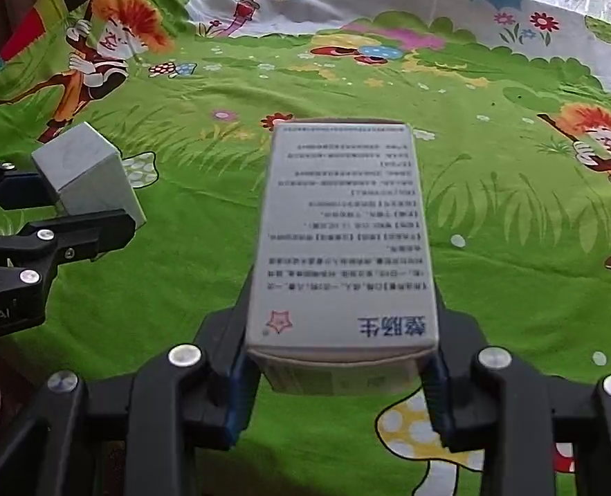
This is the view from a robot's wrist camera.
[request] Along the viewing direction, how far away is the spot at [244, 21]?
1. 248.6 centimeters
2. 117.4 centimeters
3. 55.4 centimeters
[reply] 3
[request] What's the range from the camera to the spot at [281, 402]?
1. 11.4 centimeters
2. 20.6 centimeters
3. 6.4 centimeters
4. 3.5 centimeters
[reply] 2
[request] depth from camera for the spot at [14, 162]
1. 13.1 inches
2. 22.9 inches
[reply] 1
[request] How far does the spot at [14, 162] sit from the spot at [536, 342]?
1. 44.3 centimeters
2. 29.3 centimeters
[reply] 1
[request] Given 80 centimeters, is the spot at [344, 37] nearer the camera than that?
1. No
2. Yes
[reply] 2
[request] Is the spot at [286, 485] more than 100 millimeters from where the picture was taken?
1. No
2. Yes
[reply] 2
